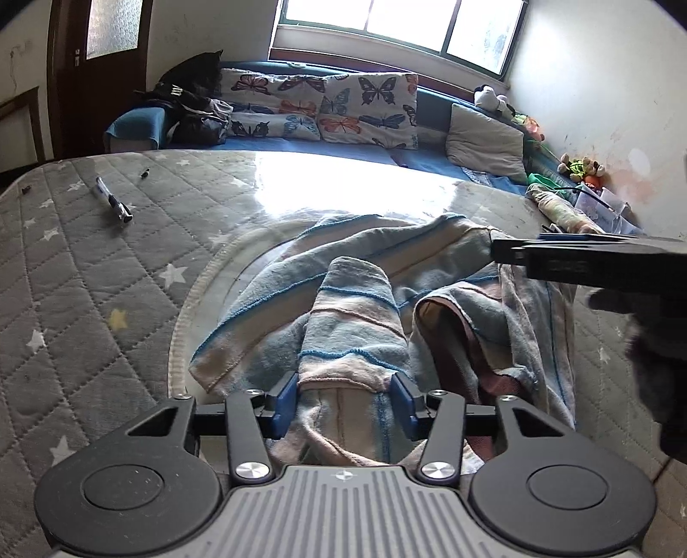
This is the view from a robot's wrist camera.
Does the pen at pixel (114, 200) sit beyond the 55 centimetres mark from the camera? -> nope
Report the depth value at the spot at pixel (379, 112). Answer in centimeters. Tell me briefly. -> Approximately 156.0 centimetres.
I need to know which is nearer the camera, the grey star-patterned table cover at pixel (86, 279) or the spot at pixel (261, 95). Tell me briefly. -> Going with the grey star-patterned table cover at pixel (86, 279).
Depth-wise, which is further back, the spot at pixel (351, 267) or the spot at pixel (463, 139)? Answer in a sentence. -> The more distant is the spot at pixel (463, 139).
What is the distance between the camera and the striped pastel garment at pixel (356, 300) (centimeters)? Answer in a sentence. -> The striped pastel garment at pixel (356, 300) sits about 20.9 centimetres away.
depth from camera for the spot at pixel (430, 299)
Answer in centimeters. Tell me briefly. -> Roughly 21.0 centimetres.
